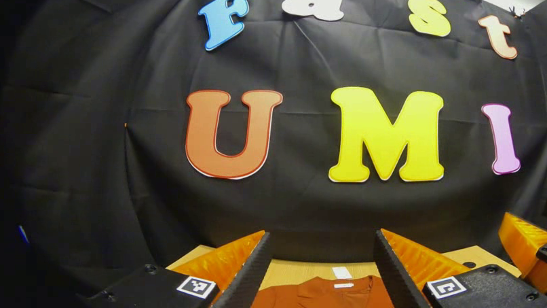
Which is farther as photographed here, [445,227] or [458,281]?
[445,227]

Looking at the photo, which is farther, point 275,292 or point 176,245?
point 176,245

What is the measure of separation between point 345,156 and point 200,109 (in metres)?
0.444

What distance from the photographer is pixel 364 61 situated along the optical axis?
521 millimetres

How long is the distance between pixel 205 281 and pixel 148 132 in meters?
0.705

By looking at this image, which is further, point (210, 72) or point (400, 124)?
point (210, 72)

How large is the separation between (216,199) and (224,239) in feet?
0.513

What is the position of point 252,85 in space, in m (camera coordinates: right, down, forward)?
(-0.066, -0.217, 0.589)

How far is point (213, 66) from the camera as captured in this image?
613 mm

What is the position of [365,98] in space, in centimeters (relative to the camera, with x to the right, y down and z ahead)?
(24.0, -16.8, 52.2)

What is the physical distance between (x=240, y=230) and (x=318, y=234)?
232 mm

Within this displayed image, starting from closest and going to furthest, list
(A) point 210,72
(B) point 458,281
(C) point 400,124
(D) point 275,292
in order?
(B) point 458,281 → (D) point 275,292 → (C) point 400,124 → (A) point 210,72

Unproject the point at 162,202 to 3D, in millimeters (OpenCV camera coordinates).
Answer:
(-399, 190, 678)

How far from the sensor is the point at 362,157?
0.529 metres

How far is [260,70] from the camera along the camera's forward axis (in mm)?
583

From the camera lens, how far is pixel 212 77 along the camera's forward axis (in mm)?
613

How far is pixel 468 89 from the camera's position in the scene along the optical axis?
0.444 m

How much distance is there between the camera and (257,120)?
1.920ft

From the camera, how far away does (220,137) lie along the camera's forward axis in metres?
0.608

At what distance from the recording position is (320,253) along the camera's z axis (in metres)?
0.573

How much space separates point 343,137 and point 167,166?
0.543 meters

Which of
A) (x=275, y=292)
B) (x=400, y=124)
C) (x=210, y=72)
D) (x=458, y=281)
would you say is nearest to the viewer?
(x=458, y=281)

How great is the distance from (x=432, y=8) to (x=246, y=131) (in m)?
0.832
